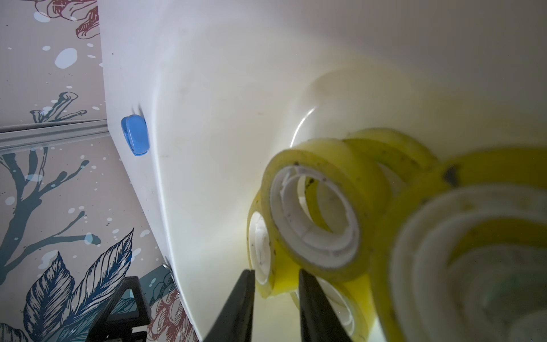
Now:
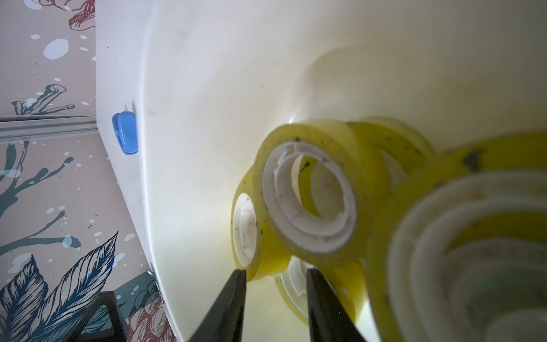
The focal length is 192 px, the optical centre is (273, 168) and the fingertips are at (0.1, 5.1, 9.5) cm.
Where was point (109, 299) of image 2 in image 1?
[134, 283]
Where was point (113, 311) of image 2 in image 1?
[138, 294]
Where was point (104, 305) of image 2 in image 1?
[130, 288]
